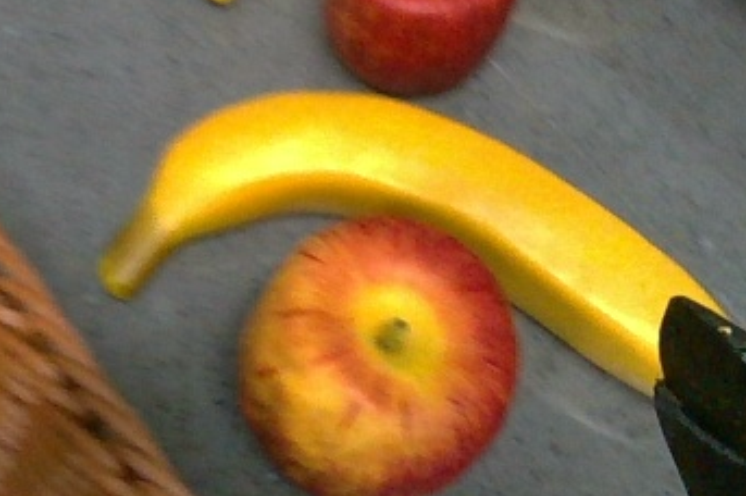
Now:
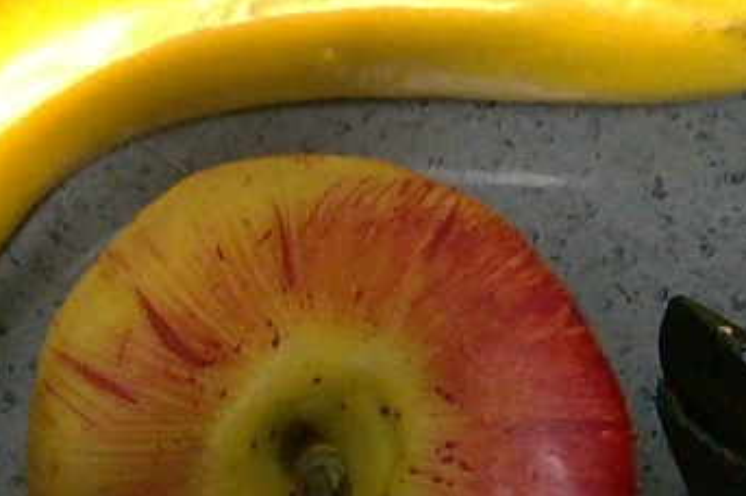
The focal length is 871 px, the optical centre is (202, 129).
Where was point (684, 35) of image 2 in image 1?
out of view
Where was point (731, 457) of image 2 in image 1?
on the gripper
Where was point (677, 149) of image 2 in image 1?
[593, 0]
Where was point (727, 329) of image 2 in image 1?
on the gripper
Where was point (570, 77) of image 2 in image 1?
out of view
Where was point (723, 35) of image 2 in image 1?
out of view
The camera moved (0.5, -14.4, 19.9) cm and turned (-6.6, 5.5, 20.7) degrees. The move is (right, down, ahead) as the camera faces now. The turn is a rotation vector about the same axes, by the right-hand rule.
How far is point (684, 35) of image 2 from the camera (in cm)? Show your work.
Same point in image 1: out of view, so can't triangulate
Depth ≈ 13.5 cm
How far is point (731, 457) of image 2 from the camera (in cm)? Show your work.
Same point in image 1: it moves with the camera, so can't triangulate
Depth ≈ 8.5 cm
